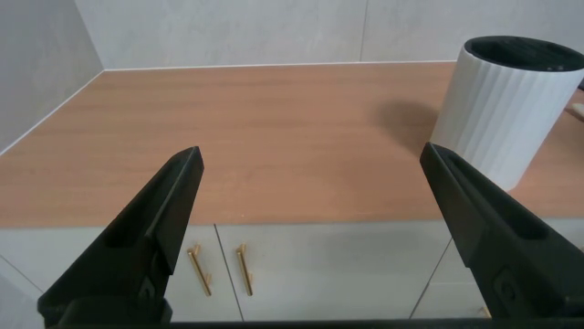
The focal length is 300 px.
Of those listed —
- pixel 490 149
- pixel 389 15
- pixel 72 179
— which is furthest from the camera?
pixel 389 15

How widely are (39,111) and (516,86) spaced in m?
0.920

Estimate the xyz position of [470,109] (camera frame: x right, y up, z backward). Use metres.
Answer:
(0.254, 0.083, -0.415)

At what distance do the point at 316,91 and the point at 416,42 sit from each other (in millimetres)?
376

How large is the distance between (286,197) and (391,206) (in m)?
0.159

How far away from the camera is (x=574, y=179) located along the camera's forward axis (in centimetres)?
48.7

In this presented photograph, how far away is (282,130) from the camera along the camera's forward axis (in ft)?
2.038

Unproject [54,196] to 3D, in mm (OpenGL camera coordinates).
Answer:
(-387, -47, -485)

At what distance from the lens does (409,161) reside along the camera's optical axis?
1.732 ft

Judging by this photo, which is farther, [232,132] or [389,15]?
[389,15]

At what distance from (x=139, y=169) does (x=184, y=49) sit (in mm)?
496

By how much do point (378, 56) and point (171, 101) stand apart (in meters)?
0.613

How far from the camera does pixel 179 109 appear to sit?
0.706 m

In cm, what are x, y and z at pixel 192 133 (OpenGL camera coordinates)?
(-20.1, 7.2, -61.7)

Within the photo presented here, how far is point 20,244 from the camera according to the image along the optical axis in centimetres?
48.4

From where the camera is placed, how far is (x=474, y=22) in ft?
2.767

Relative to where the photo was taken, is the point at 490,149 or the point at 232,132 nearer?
the point at 490,149

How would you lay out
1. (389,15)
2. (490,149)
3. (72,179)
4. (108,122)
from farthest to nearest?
(389,15) → (108,122) → (72,179) → (490,149)

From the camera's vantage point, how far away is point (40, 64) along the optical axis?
685 millimetres

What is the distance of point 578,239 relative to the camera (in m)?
0.501

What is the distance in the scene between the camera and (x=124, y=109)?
2.340ft

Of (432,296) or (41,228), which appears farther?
(432,296)

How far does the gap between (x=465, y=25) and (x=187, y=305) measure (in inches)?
41.28
